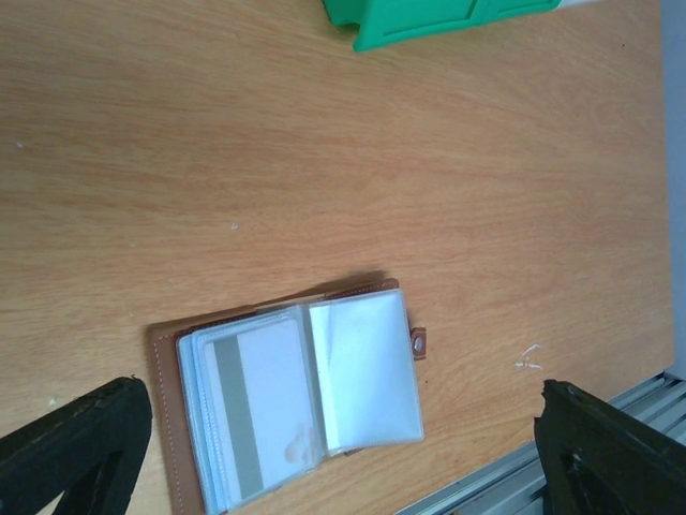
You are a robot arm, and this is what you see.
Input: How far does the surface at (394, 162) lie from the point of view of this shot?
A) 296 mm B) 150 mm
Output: A) 296 mm
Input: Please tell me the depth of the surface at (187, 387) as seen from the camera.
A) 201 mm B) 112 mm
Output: A) 201 mm
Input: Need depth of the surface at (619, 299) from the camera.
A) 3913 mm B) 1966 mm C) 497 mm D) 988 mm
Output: C) 497 mm
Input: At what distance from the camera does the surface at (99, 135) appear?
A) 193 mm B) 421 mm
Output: A) 193 mm
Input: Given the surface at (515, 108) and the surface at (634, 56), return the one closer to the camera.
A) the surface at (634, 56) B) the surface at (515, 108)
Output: B) the surface at (515, 108)
